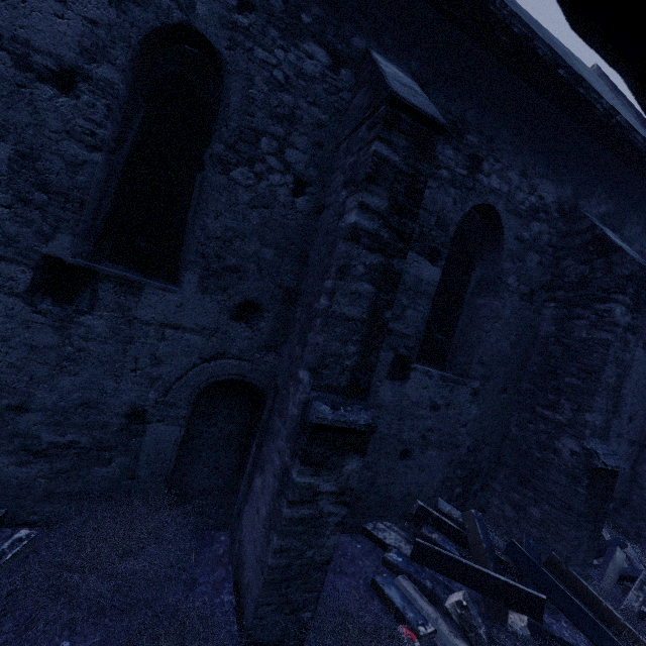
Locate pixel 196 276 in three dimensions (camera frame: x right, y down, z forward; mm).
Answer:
(-1413, -524, 3604)

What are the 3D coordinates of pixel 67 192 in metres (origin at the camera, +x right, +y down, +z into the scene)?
(-2.46, -1.26, 3.11)

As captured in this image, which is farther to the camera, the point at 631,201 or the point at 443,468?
the point at 631,201

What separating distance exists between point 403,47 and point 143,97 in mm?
3191

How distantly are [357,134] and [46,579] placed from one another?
16.6 ft

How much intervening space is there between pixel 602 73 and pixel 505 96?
1015cm

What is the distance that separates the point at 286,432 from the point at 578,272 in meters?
5.21

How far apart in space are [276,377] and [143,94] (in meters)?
3.45

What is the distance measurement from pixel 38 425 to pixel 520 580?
6155mm

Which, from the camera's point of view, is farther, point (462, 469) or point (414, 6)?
point (462, 469)

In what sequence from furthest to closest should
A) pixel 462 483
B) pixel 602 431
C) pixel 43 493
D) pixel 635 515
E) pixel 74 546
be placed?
pixel 635 515 → pixel 462 483 → pixel 602 431 → pixel 43 493 → pixel 74 546

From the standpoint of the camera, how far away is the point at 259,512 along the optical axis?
325cm

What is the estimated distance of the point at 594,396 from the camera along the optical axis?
4.59m

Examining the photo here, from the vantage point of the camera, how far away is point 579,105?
484 centimetres

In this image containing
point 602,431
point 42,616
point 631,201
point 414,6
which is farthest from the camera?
point 631,201

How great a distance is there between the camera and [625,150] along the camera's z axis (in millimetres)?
5473

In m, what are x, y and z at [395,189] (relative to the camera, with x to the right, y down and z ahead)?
(0.67, -1.24, 3.00)

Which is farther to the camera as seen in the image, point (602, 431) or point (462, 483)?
point (462, 483)

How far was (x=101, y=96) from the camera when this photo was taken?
10.2 ft

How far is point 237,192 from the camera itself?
3639 millimetres

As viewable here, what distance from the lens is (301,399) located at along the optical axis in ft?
9.96

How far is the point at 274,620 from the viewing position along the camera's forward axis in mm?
2834

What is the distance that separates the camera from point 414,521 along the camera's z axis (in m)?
5.13
